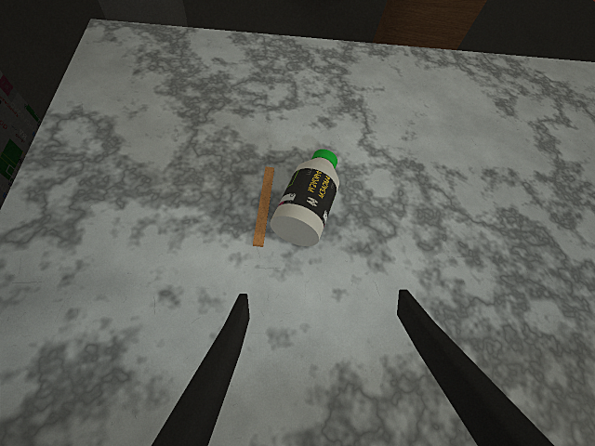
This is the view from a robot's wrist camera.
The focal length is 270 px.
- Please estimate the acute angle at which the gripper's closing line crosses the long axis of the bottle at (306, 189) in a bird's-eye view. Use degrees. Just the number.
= 69
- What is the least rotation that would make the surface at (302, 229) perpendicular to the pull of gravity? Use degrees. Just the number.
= 90
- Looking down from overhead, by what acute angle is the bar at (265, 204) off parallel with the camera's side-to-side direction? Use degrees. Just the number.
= 86
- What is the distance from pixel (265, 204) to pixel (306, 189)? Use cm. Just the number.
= 6.1
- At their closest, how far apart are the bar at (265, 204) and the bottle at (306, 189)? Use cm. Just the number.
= 1.1
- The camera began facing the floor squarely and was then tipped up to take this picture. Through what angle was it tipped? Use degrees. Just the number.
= 30
